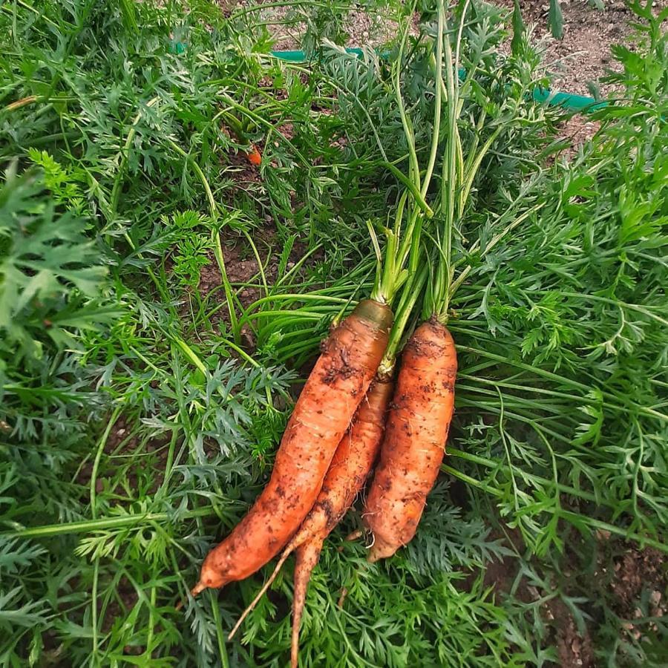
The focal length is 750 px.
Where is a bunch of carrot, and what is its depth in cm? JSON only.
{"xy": [370, 390], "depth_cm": 44.8}
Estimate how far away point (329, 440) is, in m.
0.423
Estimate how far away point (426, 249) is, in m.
0.435
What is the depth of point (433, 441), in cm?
42.0
